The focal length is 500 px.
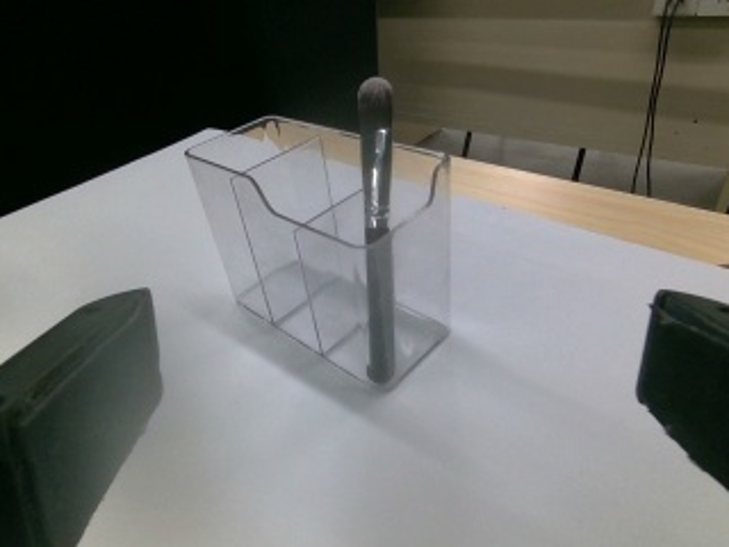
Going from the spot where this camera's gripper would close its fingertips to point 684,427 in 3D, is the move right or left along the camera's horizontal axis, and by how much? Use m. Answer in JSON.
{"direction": "right", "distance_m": 0.043}

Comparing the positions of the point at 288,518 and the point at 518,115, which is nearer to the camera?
the point at 288,518

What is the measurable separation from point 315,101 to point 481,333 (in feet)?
3.50

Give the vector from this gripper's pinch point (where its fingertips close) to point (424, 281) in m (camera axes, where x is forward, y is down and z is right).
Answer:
(0.115, -0.003, 0.021)

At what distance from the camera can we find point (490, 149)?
6.920ft

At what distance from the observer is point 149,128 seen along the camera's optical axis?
0.92 metres

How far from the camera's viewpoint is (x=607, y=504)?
0.609 feet

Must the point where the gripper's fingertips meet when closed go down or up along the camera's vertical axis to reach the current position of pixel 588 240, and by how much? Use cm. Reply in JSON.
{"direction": "up", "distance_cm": 2.7}

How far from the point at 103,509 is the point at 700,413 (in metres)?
0.22

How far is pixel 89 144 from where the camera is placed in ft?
2.77

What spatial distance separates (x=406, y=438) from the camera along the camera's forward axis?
8.58 inches

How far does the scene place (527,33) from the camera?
4.375 ft

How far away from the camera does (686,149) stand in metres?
1.26

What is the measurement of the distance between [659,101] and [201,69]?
108.6cm

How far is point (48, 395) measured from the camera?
0.195 feet

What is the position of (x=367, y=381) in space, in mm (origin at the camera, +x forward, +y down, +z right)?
(242, 53, 1)

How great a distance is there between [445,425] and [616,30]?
1.31 meters

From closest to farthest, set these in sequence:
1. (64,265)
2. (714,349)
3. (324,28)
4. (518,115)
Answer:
(714,349) → (64,265) → (324,28) → (518,115)

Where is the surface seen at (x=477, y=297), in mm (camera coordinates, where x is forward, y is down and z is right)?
(288, 14, 65)

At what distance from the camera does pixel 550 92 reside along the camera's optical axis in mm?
1380

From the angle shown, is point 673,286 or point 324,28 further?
point 324,28

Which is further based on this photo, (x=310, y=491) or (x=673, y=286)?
(x=673, y=286)

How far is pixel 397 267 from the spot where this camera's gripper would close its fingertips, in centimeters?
9.5

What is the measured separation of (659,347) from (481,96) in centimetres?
156.4

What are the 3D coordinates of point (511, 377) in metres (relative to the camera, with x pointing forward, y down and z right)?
(0.239, 0.050, 0.070)

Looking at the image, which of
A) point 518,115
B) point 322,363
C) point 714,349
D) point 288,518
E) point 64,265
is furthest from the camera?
point 518,115

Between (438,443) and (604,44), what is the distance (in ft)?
4.36
